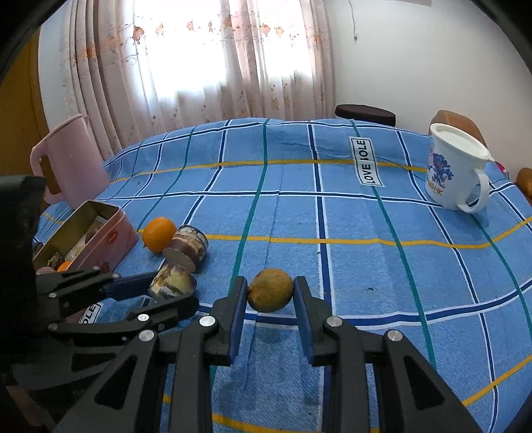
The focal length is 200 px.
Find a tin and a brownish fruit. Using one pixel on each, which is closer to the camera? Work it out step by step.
Tin: at (109, 229), depth ≈ 17.6 cm
Brownish fruit: at (270, 290), depth ≈ 10.9 cm
Compare the depths: 10.9 < 17.6
Closer to the camera: brownish fruit
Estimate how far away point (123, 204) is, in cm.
29.4
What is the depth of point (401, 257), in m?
0.154
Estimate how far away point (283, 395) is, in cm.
9.3
